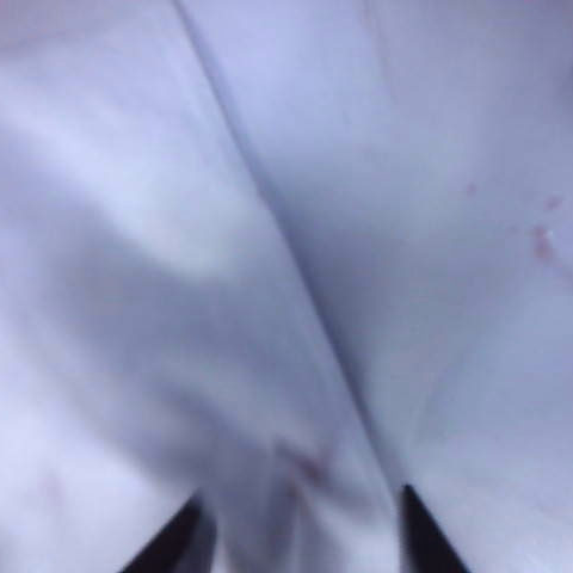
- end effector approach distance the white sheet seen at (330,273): 0.027m
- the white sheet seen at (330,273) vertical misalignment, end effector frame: up 0.030m
